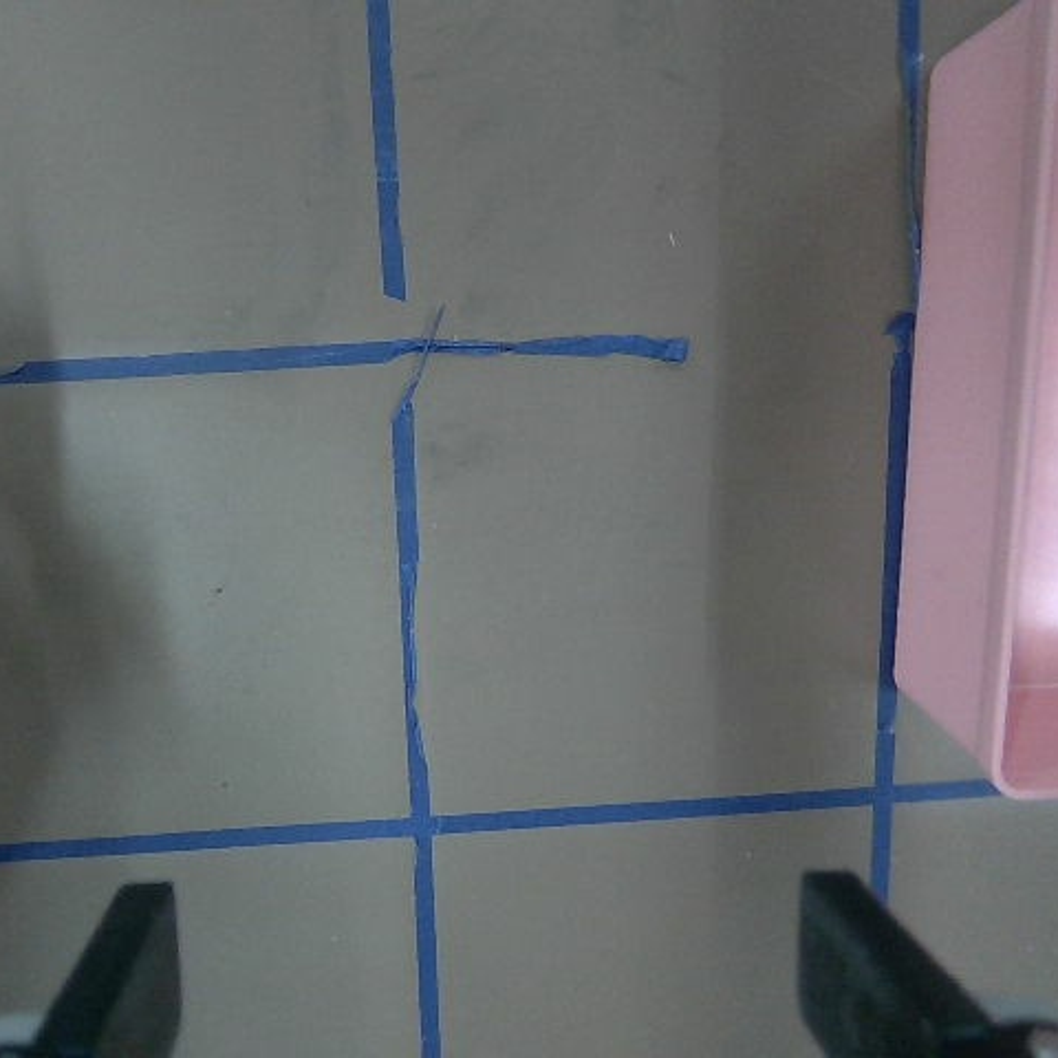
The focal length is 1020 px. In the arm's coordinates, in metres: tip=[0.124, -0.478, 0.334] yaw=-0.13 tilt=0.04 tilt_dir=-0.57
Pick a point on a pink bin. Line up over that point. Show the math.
Pink bin: pixel (1001, 644)
Spot straight below the gripper: (412, 570)
Offset right in the picture ≈ 0.228 m
Offset up in the picture ≈ -0.021 m
Picture right, in the arm's axes = (cos(yaw), sin(yaw)) = (cos(-0.13), sin(-0.13)) = (0.992, -0.130)
Picture up, in the arm's axes = (-sin(yaw), cos(yaw)) = (0.130, 0.992)
Move = offset right × picture right + offset up × picture up = 0.228 × (0.992, -0.130) + (-0.021) × (0.130, 0.992) = (0.223, -0.050) m
Goal = tip + move = (0.124, -0.478) + (0.223, -0.050) = (0.347, -0.528) m
Distance to move = √(0.223² + (-0.050)²) = 0.229 m
Already lined up (within 0.02 m)? 0.229 ≥ 0.02, so no
